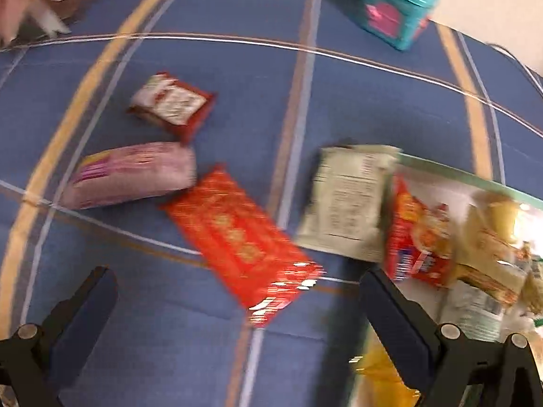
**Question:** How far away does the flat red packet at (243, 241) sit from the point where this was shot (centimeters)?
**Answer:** Roughly 20.5 cm from the viewpoint.

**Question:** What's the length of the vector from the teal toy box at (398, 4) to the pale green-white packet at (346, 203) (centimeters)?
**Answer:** Best guess: 24.0 cm.

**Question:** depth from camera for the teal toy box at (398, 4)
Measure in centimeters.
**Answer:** I'd estimate 23.6 cm.

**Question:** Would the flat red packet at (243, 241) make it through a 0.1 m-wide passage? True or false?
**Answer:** true

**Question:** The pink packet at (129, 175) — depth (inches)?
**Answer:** It's about 7.7 in away.

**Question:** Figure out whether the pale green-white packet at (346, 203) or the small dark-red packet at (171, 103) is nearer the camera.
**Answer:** The pale green-white packet sits closer.

